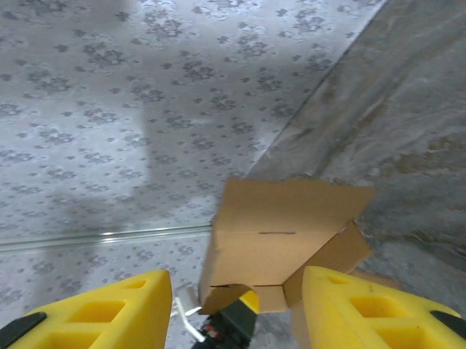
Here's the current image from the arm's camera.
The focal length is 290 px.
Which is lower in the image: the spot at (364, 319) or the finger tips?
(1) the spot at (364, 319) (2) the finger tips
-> 1
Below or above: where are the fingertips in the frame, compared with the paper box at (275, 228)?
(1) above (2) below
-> 2
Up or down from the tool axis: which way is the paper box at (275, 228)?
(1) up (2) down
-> 2
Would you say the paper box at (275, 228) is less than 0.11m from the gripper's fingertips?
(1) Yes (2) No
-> 2
